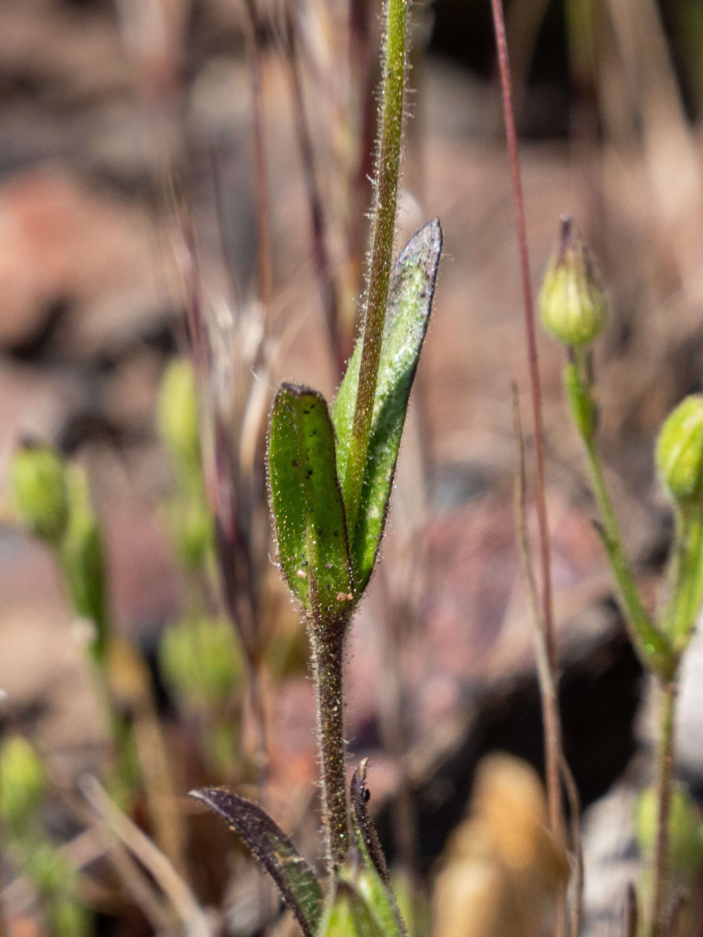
[request] wondering how long the green leaf near (388, 391) is
In centimetres, please. Just the number.
[reply] 2
[request] Please report the distance between the lens and the hairy green stem near (625, 578). In centimetres, please. Just the number.
[reply] 9
[request] How big is the pair of opposite leaves near (327, 442) along its longest side (centimetres)? Just the number.
[reply] 2
